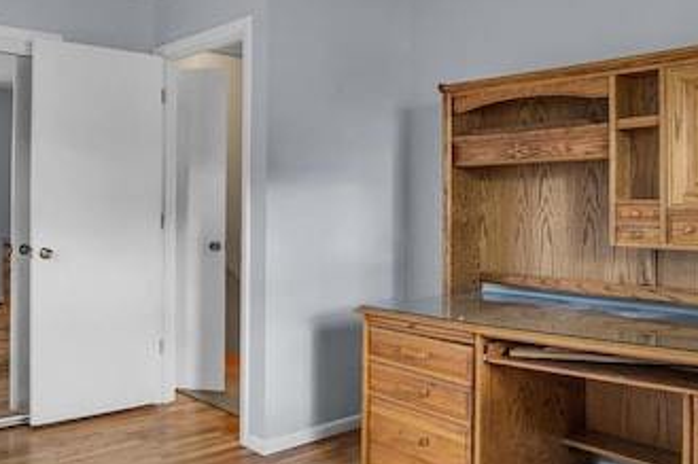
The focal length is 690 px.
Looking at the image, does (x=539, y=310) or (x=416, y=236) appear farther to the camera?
(x=416, y=236)

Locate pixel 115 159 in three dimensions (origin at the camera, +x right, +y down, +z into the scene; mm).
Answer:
(-1288, -398, 3628)

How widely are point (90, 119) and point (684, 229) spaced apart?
2745 millimetres

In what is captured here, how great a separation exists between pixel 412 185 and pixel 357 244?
52cm

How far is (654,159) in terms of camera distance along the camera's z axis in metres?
3.01

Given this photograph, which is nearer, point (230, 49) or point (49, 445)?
point (49, 445)

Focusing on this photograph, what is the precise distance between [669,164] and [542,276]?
0.84 m

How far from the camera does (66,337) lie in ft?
11.4

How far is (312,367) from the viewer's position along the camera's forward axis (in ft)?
11.6

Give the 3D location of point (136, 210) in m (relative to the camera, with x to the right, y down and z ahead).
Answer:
(-1.20, -0.12, 3.74)

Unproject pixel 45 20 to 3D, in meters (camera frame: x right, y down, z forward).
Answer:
(-1.63, -1.14, 3.45)

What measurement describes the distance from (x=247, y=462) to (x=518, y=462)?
118cm

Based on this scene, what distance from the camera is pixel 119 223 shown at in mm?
3668

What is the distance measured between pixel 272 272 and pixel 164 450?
101cm

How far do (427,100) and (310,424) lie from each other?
1851 mm

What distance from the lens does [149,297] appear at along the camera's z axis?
151 inches

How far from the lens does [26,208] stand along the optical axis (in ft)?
11.3

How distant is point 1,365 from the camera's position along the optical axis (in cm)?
352

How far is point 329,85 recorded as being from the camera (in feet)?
11.7

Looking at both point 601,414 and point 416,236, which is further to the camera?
point 416,236

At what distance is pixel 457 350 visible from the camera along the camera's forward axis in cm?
270
